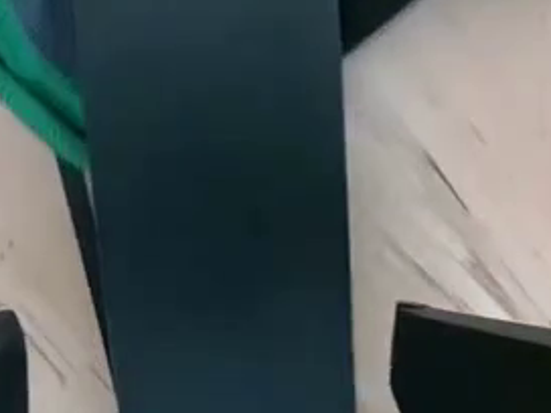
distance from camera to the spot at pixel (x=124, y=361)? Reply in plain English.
The camera sees the spot at pixel (x=124, y=361) at a depth of 90 mm.
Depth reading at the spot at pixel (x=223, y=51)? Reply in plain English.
Seen from the camera, the spot at pixel (x=223, y=51) lies at a depth of 81 mm.
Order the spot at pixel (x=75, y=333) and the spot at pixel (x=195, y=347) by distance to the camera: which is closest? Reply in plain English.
Of the spot at pixel (x=75, y=333) and the spot at pixel (x=195, y=347), the camera is closer to the spot at pixel (x=195, y=347).
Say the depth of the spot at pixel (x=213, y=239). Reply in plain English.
The depth of the spot at pixel (x=213, y=239) is 87 mm.
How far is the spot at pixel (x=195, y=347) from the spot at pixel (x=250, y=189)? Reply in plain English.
distance from the spot at pixel (x=195, y=347) to the spot at pixel (x=250, y=189) is roughly 23 mm
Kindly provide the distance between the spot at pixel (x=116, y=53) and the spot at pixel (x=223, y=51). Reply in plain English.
Straight-line distance, the spot at pixel (x=116, y=53) to the spot at pixel (x=223, y=51): 13 mm.
